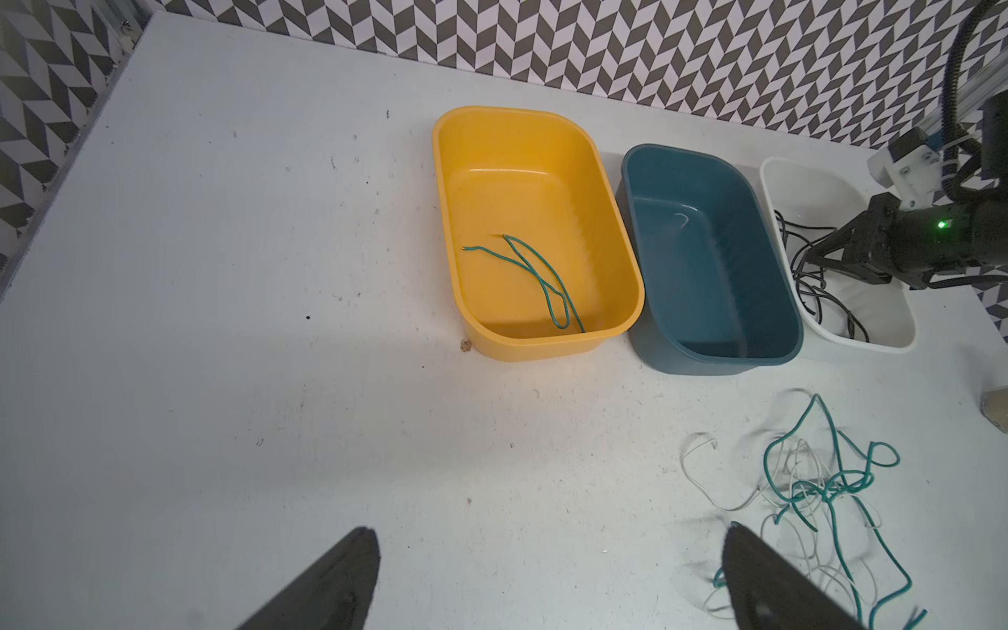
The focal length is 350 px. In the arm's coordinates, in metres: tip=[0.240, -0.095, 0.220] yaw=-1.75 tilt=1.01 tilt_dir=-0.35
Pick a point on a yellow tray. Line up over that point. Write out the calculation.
Yellow tray: pixel (523, 182)
Where the gripper would land: (472, 555)
Gap right in the picture ≈ 0.029 m
Gap up in the picture ≈ 0.364 m
Picture right, in the arm's axes = (cos(yaw), sin(yaw)) = (cos(-1.75), sin(-1.75)) = (-0.178, -0.984)
Picture up, in the arm's axes = (-sin(yaw), cos(yaw)) = (0.984, -0.178)
Move = gap right × picture right + gap up × picture up = 0.029 × (-0.178, -0.984) + 0.364 × (0.984, -0.178) = (0.353, -0.093) m
Goal = tip + move = (0.240, -0.095) + (0.353, -0.093) = (0.593, -0.188) m
Length of the move = √(0.353² + (-0.093)²) = 0.365 m
Lined up already (within 0.02 m)? 0.365 ≥ 0.02, so no
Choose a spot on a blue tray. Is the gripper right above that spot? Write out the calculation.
Blue tray: pixel (719, 322)
Where the gripper would land: (472, 555)
Gap right in the picture ≈ 0.260 m
Gap up in the picture ≈ 0.216 m
Picture right, in the arm's axes = (cos(yaw), sin(yaw)) = (cos(-1.75), sin(-1.75)) = (-0.178, -0.984)
Picture up, in the arm's axes = (-sin(yaw), cos(yaw)) = (0.984, -0.178)
Move = gap right × picture right + gap up × picture up = 0.260 × (-0.178, -0.984) + 0.216 × (0.984, -0.178) = (0.166, -0.294) m
Goal = tip + move = (0.240, -0.095) + (0.166, -0.294) = (0.406, -0.389) m
Length of the move = √(0.166² + (-0.294)²) = 0.338 m
Lined up (within 0.02 m)? 0.338 ≥ 0.02, so no
